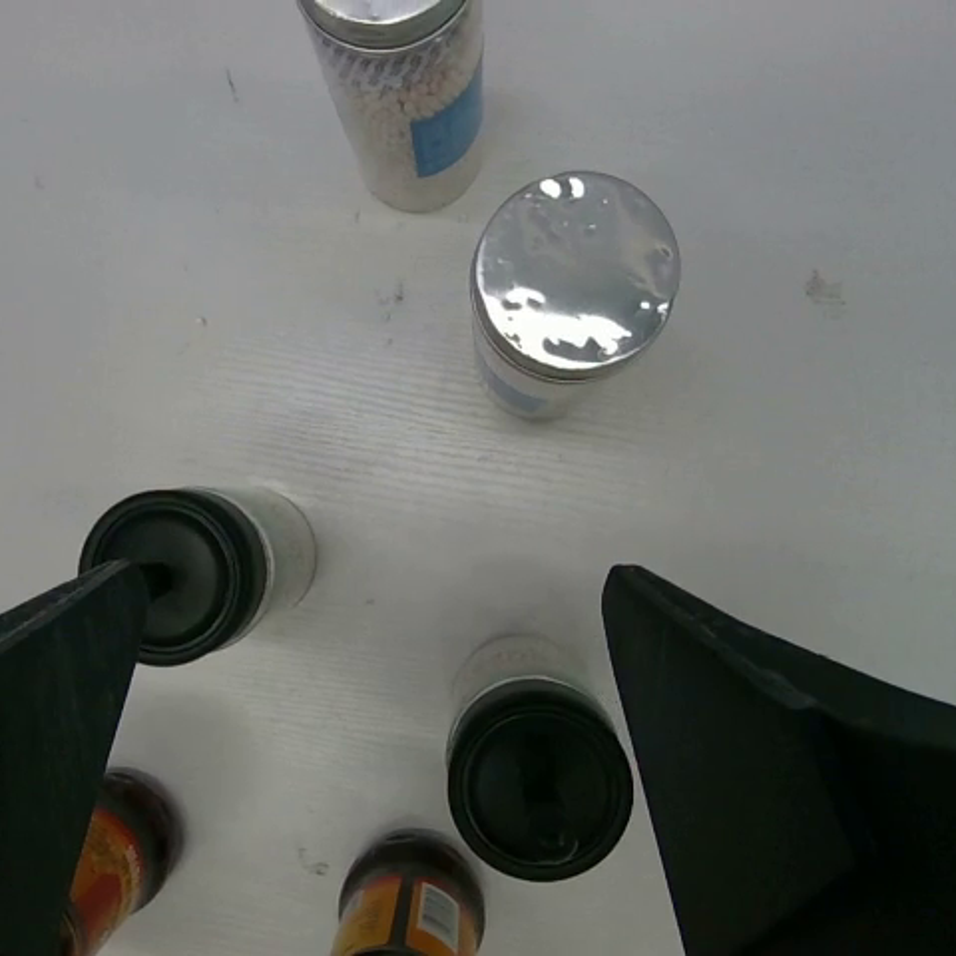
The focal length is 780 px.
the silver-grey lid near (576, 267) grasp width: 55 mm.
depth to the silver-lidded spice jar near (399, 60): 239 mm.
